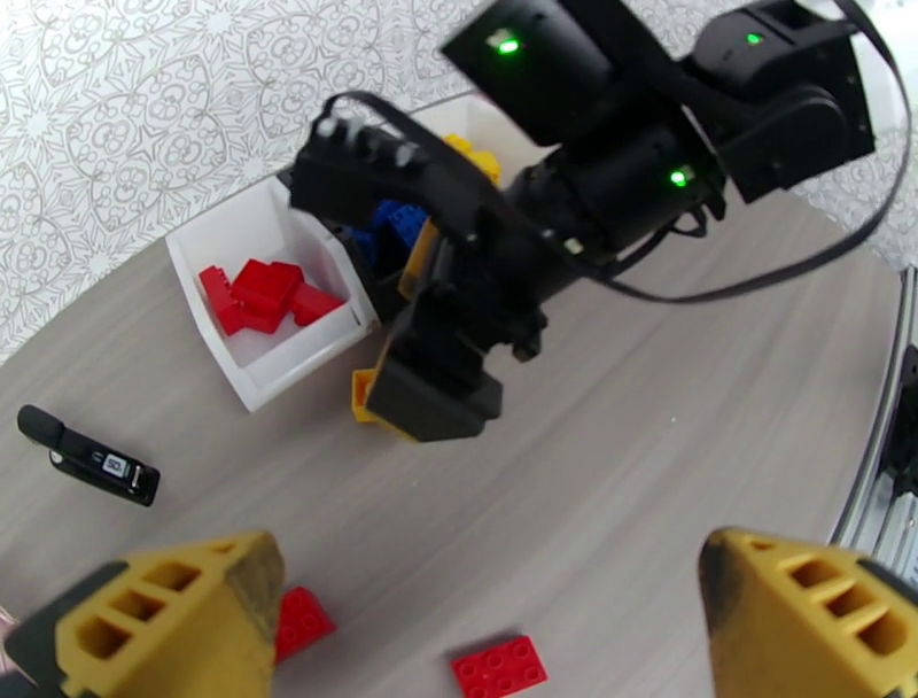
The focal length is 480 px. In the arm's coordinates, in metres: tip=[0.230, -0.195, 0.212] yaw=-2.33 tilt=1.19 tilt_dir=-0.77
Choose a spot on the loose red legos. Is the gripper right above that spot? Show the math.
Loose red legos: pixel (499, 666)
Where the gripper would land: (477, 635)
Offset right in the image ~ 0.011 m
Offset up in the image ~ -0.021 m
Image right, in the arm's axes = (cos(yaw), sin(yaw)) = (cos(-2.33), sin(-2.33)) = (-0.688, -0.725)
Image up, in the arm's axes = (-sin(yaw), cos(yaw)) = (0.725, -0.688)
Move = offset right * image right + offset up * image up = 0.011 * (-0.688, -0.725) + (-0.021) * (0.725, -0.688) = (-0.023, 0.006) m
New position = tip + move = (0.230, -0.195) + (-0.023, 0.006) = (0.207, -0.189) m
Length of the move = sqrt((-0.023)**2 + 0.006**2) = 0.024 m
Lined up (within 0.02 m)? 0.024 >= 0.02, so no
